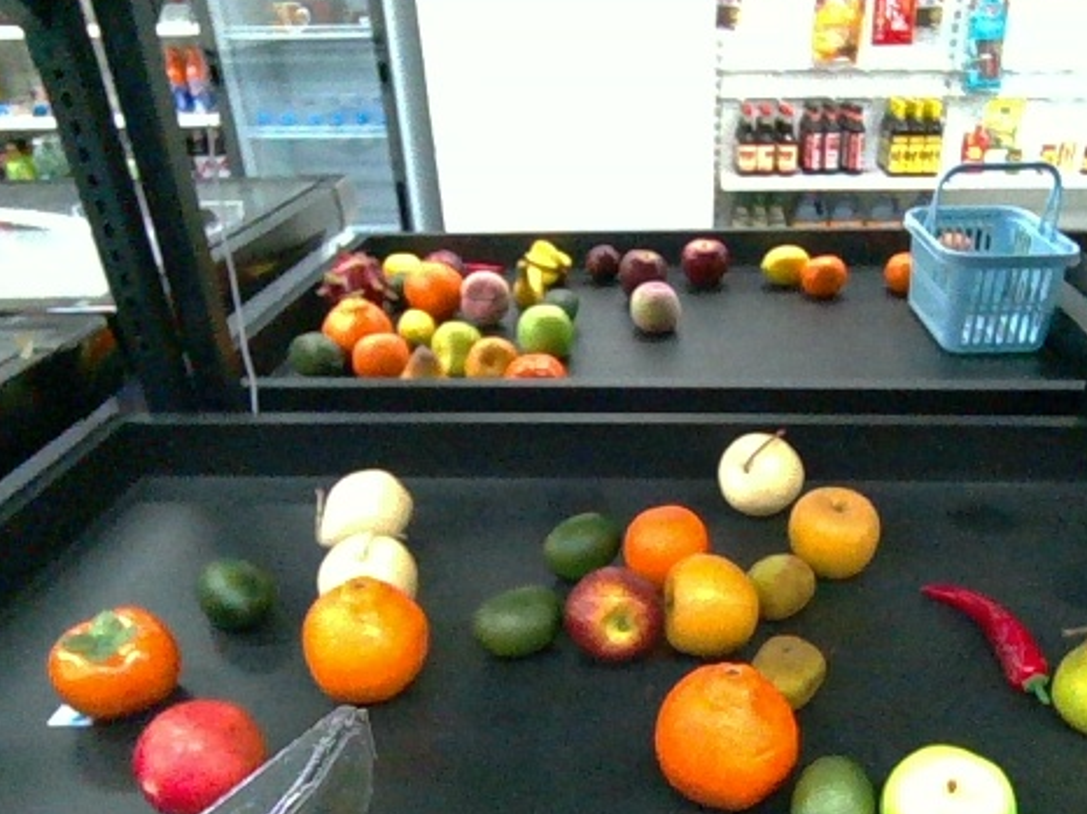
the large orange seen at [726, 728] aperture needed (cm) = 10
the large orange seen at [726, 728] depth (from camera) (cm) = 61
